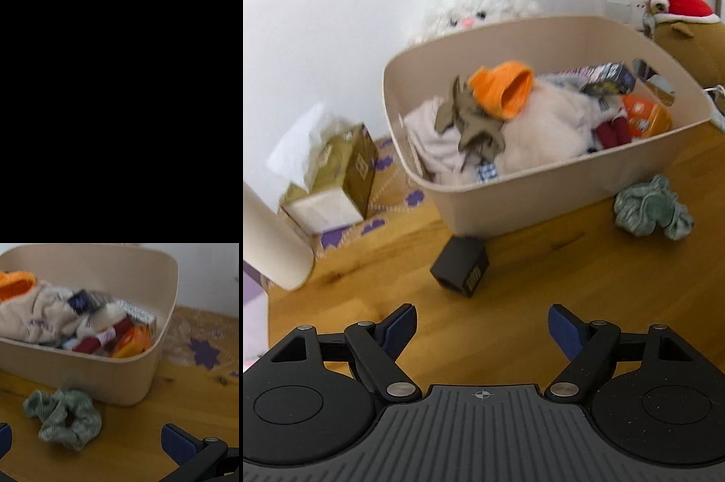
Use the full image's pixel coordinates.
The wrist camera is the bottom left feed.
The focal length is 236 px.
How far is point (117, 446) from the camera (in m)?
0.256
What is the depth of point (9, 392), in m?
0.325
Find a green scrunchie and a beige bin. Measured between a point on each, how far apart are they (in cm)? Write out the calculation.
Green scrunchie: pixel (65, 418), depth ≈ 24.0 cm
Beige bin: pixel (78, 373), depth ≈ 23.8 cm
Difference in the image plane ≈ 4.8 cm
Depth difference = 24.0 − 23.8 = 0.2 cm
Distance = √(difference in the image plane² + depth difference²) = √(4.8² + 0.2²) = 4.8 cm
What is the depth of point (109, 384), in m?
0.238
